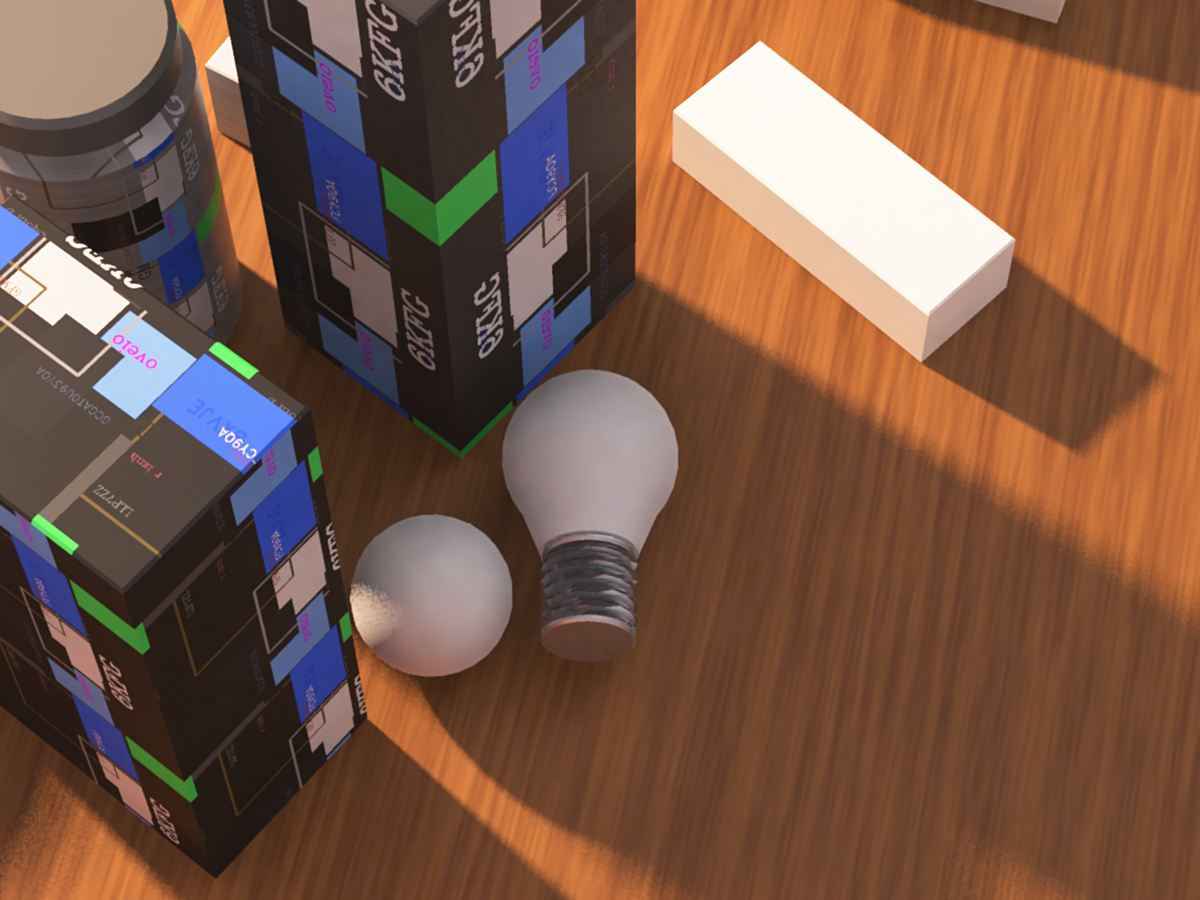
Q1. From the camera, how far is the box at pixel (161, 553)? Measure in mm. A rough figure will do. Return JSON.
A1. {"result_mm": 621}

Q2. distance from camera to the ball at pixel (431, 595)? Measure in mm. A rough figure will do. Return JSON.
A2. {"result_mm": 749}

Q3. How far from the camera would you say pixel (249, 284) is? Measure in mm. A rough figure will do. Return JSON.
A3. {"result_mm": 847}

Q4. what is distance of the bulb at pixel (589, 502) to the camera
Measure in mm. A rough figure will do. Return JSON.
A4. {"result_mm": 764}

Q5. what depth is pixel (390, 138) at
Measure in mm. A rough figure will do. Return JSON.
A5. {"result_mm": 701}

